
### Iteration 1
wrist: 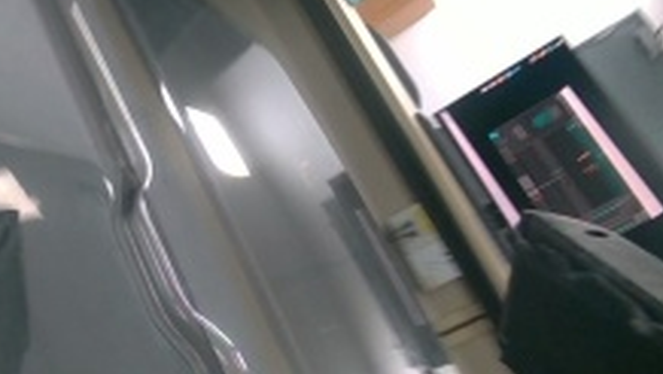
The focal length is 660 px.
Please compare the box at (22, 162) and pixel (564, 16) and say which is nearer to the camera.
The box at (22, 162)

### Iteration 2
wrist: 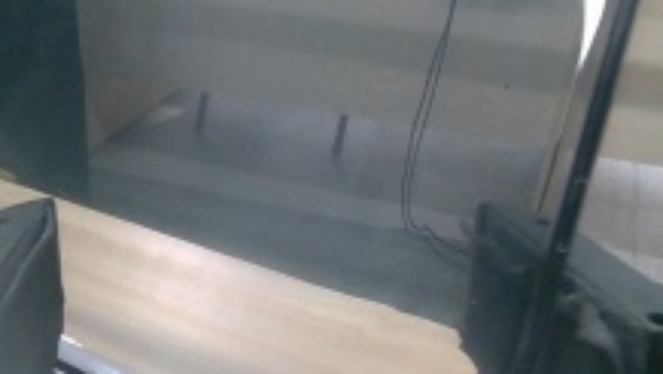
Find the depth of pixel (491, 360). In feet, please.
~0.3 ft
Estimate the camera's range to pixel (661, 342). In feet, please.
~0.2 ft
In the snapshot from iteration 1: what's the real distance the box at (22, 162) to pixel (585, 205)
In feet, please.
~5.6 ft
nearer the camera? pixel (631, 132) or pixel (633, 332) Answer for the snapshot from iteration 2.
Pixel (633, 332)
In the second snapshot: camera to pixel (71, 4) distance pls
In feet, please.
~0.5 ft
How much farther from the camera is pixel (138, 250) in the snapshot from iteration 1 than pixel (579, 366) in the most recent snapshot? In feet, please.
0.2 ft
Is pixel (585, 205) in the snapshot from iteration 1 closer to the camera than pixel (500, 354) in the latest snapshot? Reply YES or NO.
NO
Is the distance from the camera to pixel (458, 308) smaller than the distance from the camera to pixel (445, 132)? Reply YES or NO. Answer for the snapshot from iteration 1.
YES
